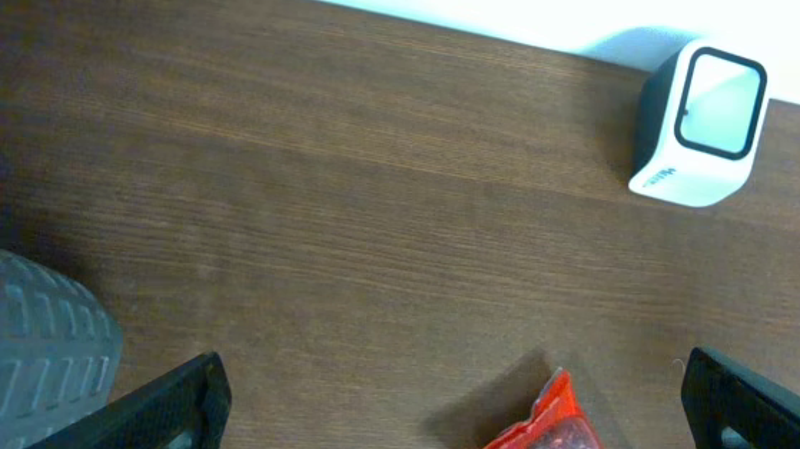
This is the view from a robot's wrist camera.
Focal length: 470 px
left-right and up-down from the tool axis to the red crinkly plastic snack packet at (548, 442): 0.06 metres right and 0.22 metres down
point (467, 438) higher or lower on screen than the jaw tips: lower
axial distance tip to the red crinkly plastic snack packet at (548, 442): 0.15 metres
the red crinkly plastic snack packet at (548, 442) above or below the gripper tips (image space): below
